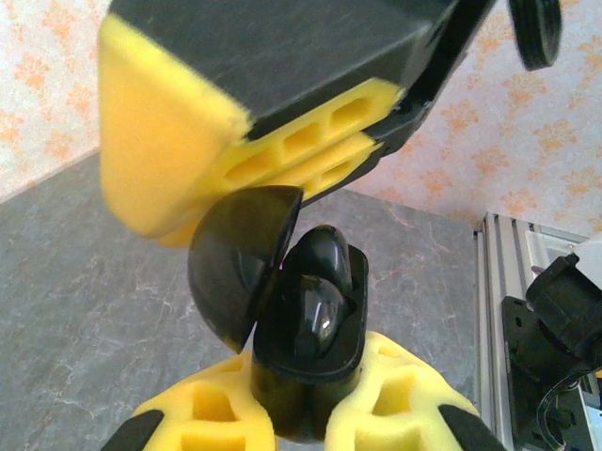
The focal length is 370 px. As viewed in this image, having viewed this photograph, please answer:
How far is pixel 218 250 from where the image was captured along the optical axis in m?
0.06

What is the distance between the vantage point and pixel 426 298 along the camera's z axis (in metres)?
0.49

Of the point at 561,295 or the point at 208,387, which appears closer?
the point at 208,387

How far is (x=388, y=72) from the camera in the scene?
6.6cm

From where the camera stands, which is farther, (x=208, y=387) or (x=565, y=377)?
(x=565, y=377)

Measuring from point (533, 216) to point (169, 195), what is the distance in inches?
28.46

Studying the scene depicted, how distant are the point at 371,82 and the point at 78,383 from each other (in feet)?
1.36

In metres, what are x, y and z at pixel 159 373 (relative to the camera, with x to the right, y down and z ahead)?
(-0.140, 0.151, 0.377)

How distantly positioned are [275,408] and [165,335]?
1.269ft

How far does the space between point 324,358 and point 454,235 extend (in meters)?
0.60

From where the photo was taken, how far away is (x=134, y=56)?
0.202 ft

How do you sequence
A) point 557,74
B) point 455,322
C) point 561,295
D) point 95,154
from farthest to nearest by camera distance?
point 95,154, point 557,74, point 455,322, point 561,295

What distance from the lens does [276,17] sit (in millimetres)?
62

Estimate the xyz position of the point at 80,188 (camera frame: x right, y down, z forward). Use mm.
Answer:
(-361, -64, 613)

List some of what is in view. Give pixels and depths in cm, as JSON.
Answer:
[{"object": "black charging case", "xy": [306, 376], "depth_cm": 5.9}, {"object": "glossy black earbud", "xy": [319, 316], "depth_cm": 6.1}]

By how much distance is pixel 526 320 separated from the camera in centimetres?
46.9

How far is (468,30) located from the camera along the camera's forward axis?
0.08 meters

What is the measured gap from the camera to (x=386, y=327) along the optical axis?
1.473 ft
